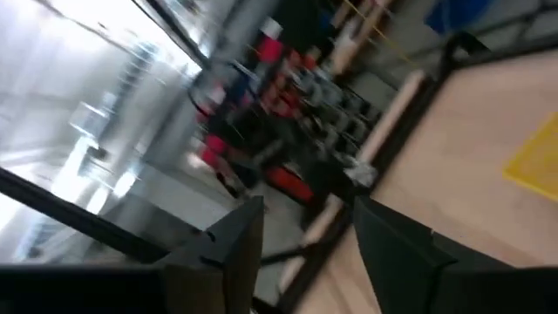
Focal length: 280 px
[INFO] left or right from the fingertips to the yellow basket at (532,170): Right.
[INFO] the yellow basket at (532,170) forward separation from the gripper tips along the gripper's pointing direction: 19.3 cm.
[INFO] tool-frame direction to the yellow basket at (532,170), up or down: Down.
